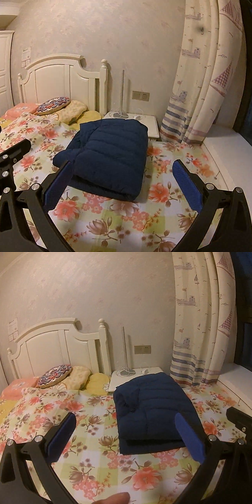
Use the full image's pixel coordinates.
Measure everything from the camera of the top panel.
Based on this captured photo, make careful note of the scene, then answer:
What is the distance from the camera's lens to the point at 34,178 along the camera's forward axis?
313 mm

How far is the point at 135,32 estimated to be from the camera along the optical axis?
0.911 meters

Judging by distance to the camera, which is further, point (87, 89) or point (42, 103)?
point (42, 103)

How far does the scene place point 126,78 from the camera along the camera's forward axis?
1.153 metres

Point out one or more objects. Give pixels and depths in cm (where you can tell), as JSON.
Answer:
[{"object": "white window ledge", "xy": [239, 164]}, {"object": "floral bedspread", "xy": [114, 217], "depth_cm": 25.4}, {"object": "navy quilted jacket", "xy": [112, 157], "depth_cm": 34.9}]

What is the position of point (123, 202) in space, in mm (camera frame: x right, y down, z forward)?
(-7, 224, 300)

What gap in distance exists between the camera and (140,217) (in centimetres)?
25.8

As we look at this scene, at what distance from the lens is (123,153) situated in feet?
1.220

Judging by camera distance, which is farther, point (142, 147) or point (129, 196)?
point (142, 147)

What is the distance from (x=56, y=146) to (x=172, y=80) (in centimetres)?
113.2

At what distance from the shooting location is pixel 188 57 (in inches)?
27.19

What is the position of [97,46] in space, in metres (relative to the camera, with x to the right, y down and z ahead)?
(-0.296, -0.829, 1.030)

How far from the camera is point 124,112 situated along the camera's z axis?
130.6 centimetres

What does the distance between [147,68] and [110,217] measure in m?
1.179

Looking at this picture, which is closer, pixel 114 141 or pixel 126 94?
pixel 114 141

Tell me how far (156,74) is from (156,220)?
3.797 feet

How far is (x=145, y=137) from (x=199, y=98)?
322 millimetres

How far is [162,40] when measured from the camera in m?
0.909
